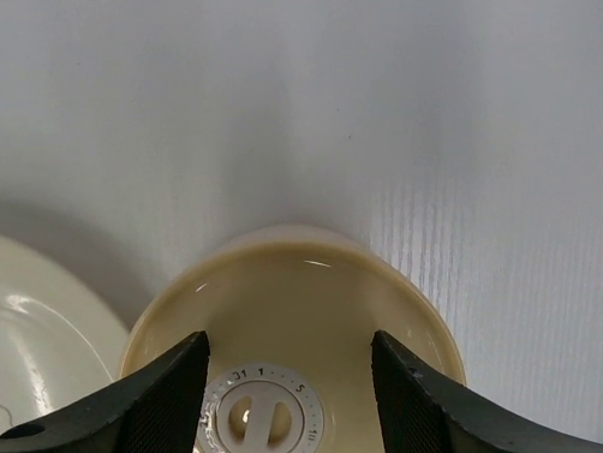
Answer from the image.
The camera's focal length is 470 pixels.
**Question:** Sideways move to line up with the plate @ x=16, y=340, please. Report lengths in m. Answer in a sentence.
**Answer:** That's 0.12 meters to the left.

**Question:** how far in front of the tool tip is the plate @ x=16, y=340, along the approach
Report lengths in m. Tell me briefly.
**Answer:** The plate @ x=16, y=340: 0.03 meters.

